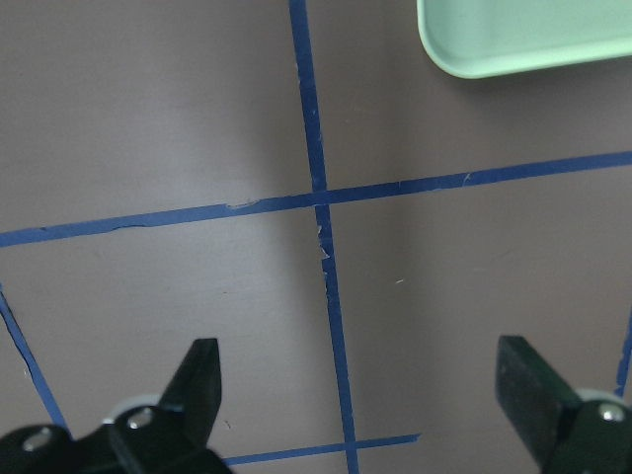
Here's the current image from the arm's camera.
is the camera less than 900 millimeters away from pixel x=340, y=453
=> Yes
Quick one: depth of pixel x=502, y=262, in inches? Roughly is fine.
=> That's 13 inches.
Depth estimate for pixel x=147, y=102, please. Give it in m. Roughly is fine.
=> Roughly 0.28 meters from the viewpoint.
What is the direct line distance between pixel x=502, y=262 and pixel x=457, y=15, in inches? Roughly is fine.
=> Close to 7 inches.
